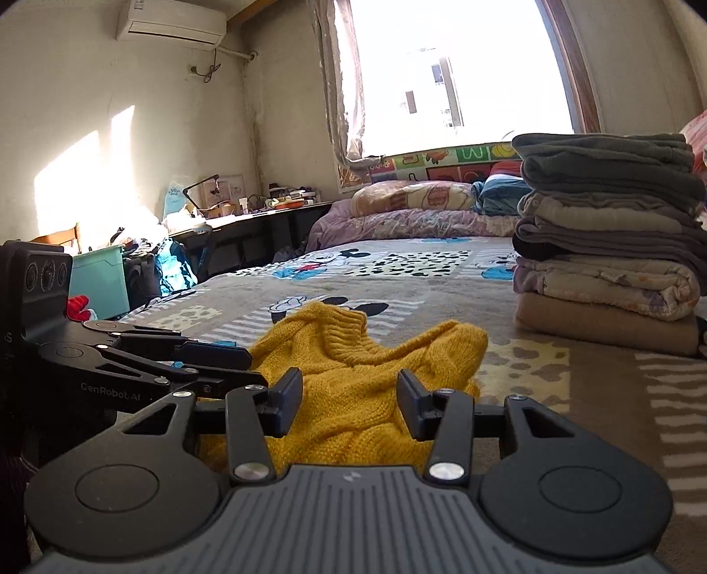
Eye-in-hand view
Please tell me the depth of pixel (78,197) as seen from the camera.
about 1.27m
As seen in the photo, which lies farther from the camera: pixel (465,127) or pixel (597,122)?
pixel (465,127)
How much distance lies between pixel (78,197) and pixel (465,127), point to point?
about 2.17m
